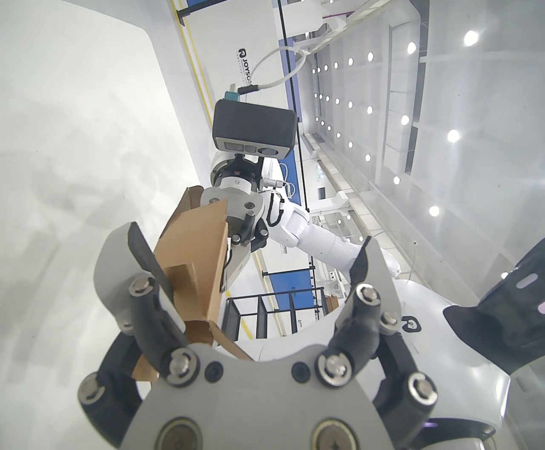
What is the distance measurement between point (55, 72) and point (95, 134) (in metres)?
0.091

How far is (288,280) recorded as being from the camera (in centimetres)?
397.7

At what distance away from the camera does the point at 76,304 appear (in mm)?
249

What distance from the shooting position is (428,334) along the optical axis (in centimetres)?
32.7

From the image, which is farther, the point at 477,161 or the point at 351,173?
the point at 351,173

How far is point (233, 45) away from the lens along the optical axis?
2.291 metres

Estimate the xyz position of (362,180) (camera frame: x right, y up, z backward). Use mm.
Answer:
(2934, 1371, -5771)

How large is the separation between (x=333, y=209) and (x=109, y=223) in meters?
6.263

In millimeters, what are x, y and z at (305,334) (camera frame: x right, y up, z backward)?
(106, -248, -470)

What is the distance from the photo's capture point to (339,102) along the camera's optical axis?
5961mm

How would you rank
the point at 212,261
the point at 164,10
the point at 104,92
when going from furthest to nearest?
the point at 164,10 > the point at 104,92 > the point at 212,261

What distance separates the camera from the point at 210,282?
0.140 meters

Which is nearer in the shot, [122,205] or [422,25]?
[122,205]

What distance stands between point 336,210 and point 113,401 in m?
6.489

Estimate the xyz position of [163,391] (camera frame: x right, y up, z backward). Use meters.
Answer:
(-0.026, -0.043, -0.052)

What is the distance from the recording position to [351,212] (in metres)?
6.002

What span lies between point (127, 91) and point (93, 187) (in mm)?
233

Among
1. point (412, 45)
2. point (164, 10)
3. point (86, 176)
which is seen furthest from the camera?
point (412, 45)

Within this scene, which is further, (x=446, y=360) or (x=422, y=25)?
(x=422, y=25)

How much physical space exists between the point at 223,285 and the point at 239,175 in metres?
0.142

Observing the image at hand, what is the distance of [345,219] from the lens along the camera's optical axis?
6060mm

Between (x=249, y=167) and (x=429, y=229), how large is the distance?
16.679ft

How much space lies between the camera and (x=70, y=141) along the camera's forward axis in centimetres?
26.8
